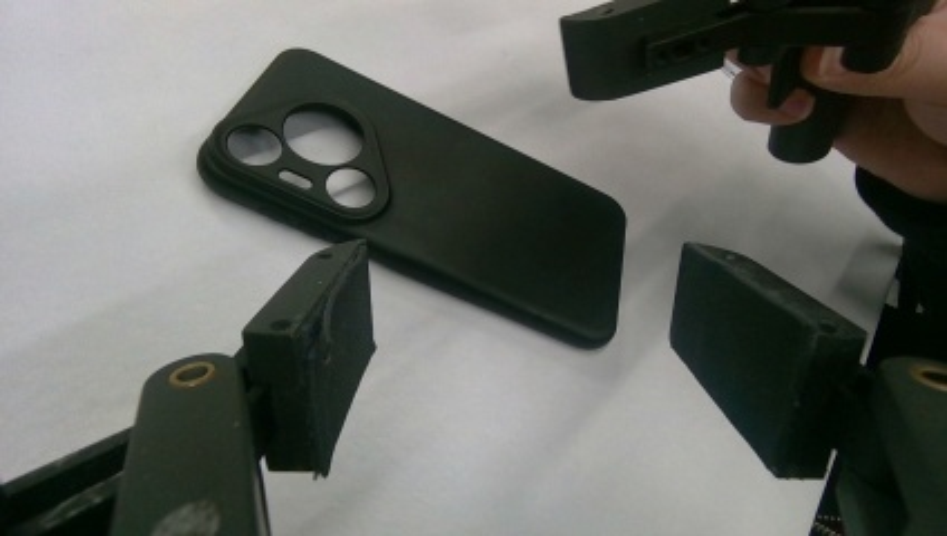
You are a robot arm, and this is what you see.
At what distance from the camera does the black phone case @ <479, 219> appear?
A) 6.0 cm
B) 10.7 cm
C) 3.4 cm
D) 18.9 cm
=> D) 18.9 cm
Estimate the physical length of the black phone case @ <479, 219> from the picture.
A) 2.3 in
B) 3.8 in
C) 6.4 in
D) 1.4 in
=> C) 6.4 in
